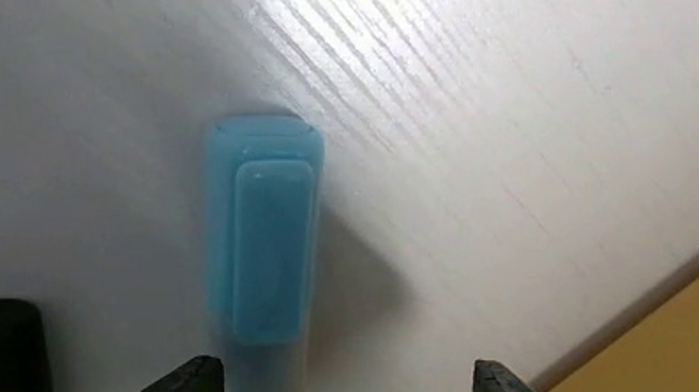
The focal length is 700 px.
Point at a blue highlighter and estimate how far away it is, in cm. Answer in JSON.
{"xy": [263, 166], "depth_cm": 12.8}
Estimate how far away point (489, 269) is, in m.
0.177
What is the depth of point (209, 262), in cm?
14.4
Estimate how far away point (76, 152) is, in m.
0.129
